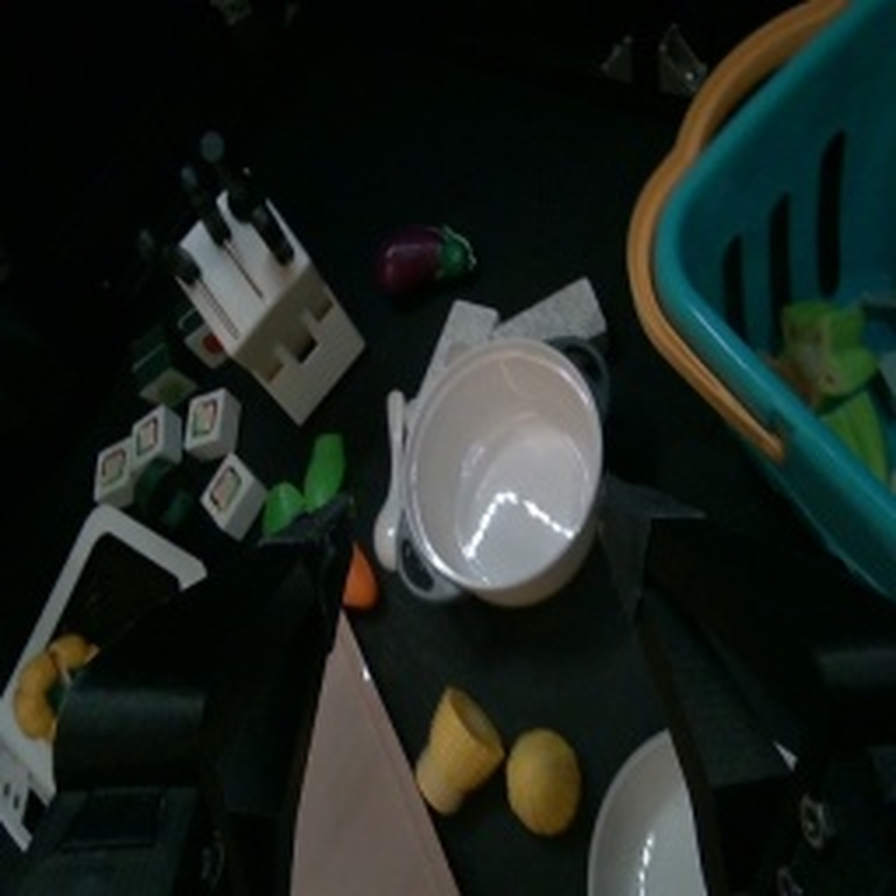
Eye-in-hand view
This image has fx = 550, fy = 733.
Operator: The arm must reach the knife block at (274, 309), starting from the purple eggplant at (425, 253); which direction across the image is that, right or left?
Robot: Left
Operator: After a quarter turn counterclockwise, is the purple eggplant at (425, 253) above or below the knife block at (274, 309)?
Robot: Above
